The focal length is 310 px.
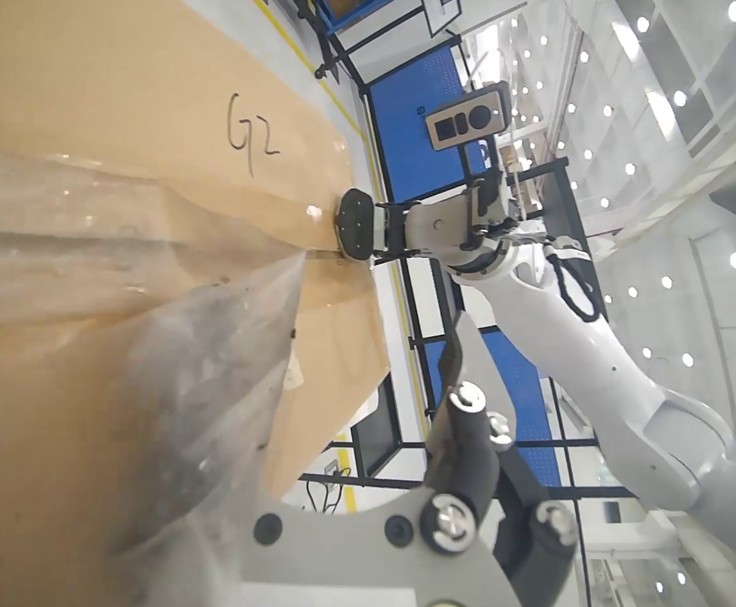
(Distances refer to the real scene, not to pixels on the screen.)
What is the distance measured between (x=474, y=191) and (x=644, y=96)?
14.243ft

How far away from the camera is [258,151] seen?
16.9 cm

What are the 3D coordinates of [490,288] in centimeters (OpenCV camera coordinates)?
(13.6, -1.7, 35.6)

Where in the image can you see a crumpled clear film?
(134, 329)

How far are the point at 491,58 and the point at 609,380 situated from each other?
14.155 feet

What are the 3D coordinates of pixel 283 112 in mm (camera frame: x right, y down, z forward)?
(-55, -126, 198)

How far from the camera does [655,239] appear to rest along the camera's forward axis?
404.2cm

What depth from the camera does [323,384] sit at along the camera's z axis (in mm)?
194

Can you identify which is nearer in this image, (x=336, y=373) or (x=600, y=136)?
(x=336, y=373)

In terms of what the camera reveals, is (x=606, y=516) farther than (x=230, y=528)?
Yes

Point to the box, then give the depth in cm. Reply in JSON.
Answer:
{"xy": [134, 95], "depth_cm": 10.8}

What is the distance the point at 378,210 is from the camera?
27.2 centimetres

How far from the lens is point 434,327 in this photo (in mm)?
3071

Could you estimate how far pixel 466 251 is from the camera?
27.6 cm

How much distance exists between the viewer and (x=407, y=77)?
130.61 inches

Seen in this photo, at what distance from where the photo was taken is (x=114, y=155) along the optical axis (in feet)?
0.314

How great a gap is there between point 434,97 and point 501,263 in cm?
356.9

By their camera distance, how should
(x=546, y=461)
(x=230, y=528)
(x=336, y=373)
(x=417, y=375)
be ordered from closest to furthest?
1. (x=230, y=528)
2. (x=336, y=373)
3. (x=546, y=461)
4. (x=417, y=375)
